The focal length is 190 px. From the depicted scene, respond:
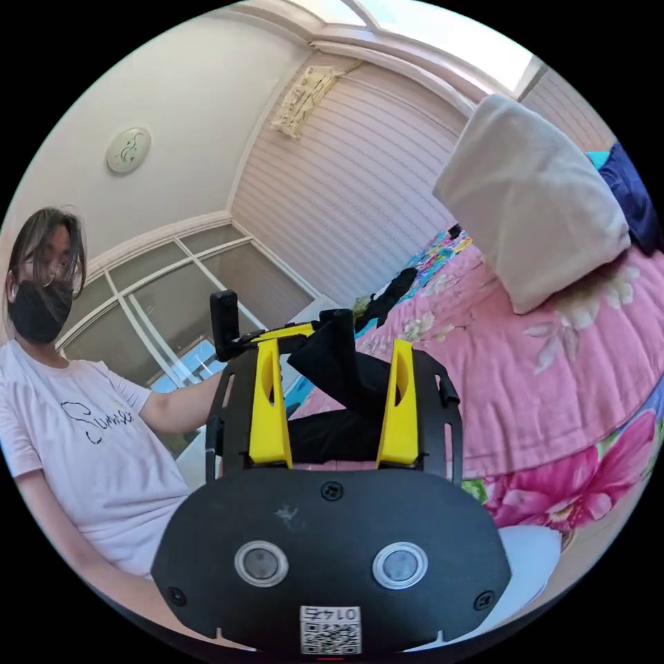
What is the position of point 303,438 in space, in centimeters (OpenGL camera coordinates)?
(-10.7, -35.3, -62.1)

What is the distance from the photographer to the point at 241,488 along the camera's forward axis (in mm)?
43

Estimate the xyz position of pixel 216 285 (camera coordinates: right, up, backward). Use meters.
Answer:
(-1.443, 0.652, -2.083)

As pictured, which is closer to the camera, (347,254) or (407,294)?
(407,294)

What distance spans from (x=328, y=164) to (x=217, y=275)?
1890 mm

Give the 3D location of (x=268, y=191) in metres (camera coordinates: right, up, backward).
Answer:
(-0.883, 1.993, -2.096)

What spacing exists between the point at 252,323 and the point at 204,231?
1752mm

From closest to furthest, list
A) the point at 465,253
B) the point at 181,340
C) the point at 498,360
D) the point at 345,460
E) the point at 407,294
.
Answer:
1. the point at 498,360
2. the point at 345,460
3. the point at 465,253
4. the point at 407,294
5. the point at 181,340

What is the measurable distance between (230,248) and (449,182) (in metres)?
2.935

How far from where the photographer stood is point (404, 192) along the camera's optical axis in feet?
5.015

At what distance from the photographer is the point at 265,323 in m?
2.238

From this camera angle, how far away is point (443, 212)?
4.812ft

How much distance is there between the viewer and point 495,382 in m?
0.222

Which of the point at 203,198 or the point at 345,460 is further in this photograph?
the point at 203,198

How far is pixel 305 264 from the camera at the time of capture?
2.574 meters

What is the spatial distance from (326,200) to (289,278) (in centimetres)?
122.0

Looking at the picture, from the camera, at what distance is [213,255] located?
2211mm

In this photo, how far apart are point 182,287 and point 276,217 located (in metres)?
1.534

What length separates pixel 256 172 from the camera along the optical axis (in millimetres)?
1966

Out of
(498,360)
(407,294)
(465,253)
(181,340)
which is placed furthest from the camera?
(181,340)

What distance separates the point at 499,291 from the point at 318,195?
2292mm

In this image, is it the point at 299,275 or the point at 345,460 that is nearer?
the point at 345,460

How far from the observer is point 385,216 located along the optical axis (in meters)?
1.767
